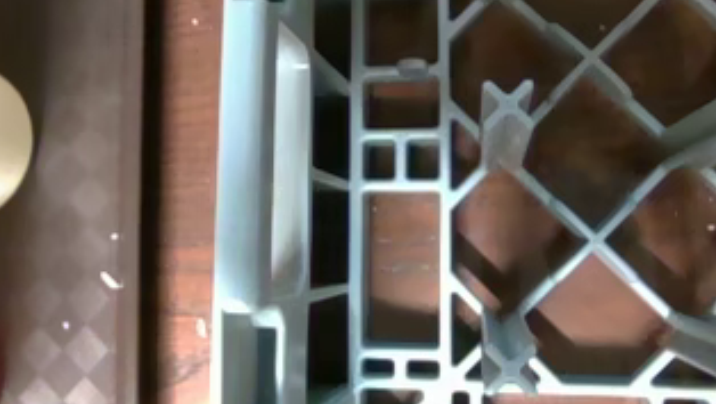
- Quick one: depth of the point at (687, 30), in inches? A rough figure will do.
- 9in.
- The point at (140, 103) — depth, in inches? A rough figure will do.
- 10in.
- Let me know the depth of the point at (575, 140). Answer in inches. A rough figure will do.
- 9in.
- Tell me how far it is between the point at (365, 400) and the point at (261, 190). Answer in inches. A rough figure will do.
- 4in.
